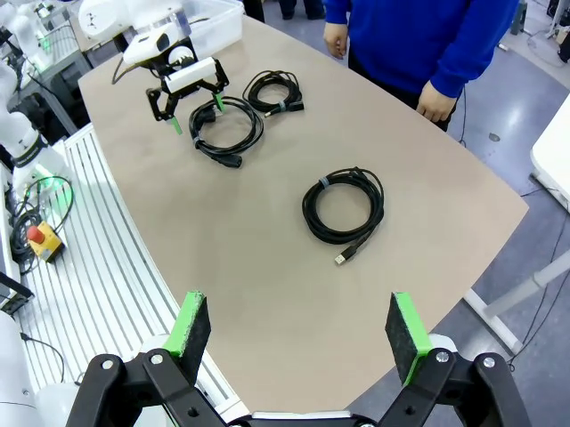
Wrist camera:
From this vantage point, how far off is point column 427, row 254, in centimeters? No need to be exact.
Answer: 47
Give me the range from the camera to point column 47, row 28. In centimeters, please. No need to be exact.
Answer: 186
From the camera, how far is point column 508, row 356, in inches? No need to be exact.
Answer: 43
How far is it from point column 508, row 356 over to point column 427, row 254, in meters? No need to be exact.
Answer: 1.13
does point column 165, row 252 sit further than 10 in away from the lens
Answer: yes
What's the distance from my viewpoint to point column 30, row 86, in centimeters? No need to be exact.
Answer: 139
